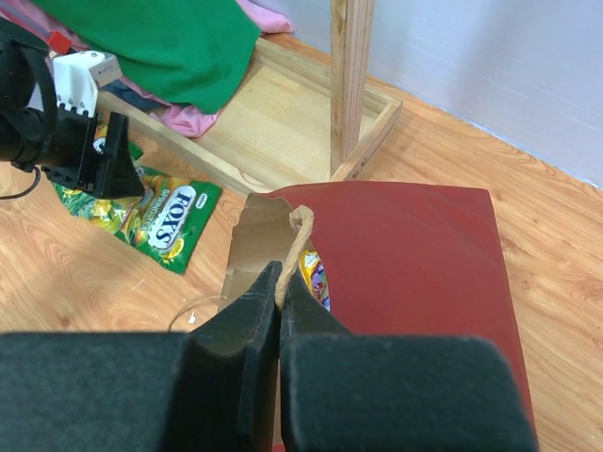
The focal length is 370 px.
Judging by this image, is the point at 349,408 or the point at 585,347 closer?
the point at 349,408

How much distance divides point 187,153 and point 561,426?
567mm

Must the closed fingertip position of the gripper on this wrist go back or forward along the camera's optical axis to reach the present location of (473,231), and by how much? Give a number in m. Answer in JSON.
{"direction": "forward", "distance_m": 0.249}

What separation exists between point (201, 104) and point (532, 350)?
569 millimetres

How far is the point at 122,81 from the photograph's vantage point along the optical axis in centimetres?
55.5

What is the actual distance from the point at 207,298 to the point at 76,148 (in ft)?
0.770

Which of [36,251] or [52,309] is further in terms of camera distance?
[36,251]

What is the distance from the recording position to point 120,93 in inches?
23.16

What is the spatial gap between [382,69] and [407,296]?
0.403m

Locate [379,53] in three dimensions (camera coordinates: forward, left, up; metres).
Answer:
(0.574, -0.127, 0.269)

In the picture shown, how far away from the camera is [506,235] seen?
0.484 m

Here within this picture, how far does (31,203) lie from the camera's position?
566 mm

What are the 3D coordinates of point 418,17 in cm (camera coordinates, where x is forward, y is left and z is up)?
(48.4, -16.0, 27.5)

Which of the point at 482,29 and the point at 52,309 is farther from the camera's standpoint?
the point at 52,309

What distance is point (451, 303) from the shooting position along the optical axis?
1.170 ft

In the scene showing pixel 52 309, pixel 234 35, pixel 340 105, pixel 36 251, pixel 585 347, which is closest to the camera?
pixel 340 105

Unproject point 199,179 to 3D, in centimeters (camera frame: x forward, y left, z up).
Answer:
(56.1, 15.2, 6.8)

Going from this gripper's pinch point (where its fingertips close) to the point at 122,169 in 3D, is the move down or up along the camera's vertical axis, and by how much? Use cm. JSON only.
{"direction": "up", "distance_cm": 8.5}

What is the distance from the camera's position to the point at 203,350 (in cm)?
3.9

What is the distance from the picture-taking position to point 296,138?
572mm

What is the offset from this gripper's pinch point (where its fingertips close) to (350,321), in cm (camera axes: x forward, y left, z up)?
(19.4, -5.5, -7.2)

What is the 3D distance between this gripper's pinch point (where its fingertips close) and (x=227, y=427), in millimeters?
98

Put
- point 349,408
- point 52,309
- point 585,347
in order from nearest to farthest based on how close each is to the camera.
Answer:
point 349,408, point 585,347, point 52,309

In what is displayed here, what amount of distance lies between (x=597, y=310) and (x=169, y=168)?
2.002ft

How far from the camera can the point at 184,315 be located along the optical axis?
0.474 m

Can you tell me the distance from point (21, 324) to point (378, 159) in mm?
547

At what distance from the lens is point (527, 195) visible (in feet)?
1.659
